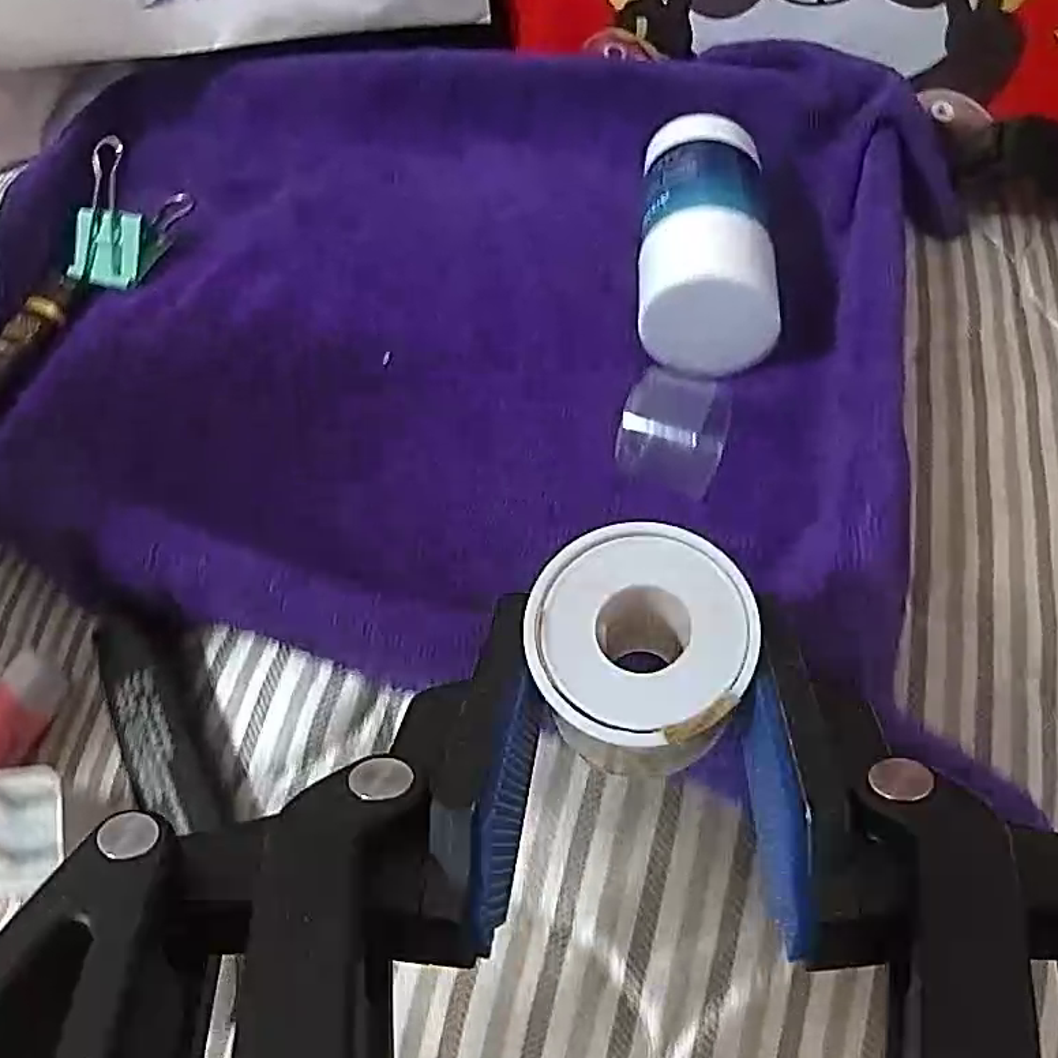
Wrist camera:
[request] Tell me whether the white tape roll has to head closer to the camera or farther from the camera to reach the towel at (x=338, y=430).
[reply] Farther
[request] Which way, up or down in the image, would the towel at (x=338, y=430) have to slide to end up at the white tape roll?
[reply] Down
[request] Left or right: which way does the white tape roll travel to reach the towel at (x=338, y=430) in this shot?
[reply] Left
